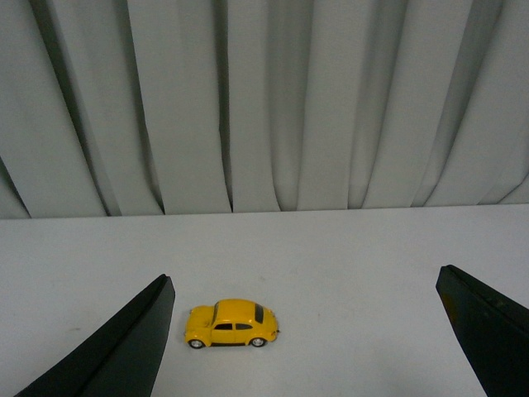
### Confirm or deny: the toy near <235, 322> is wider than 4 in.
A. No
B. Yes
A

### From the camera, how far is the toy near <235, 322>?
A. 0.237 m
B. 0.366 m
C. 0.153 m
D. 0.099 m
B

